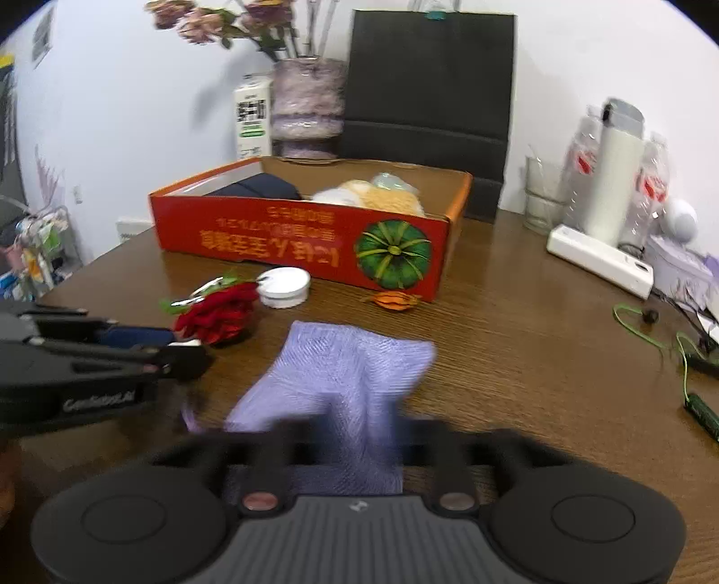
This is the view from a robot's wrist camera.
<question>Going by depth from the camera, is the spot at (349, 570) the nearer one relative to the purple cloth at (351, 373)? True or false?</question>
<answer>True</answer>
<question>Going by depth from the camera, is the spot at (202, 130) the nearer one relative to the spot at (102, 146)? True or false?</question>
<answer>True</answer>
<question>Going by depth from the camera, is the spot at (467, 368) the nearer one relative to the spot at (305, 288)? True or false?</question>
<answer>True</answer>
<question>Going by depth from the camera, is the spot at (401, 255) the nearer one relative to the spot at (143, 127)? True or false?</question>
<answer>True</answer>
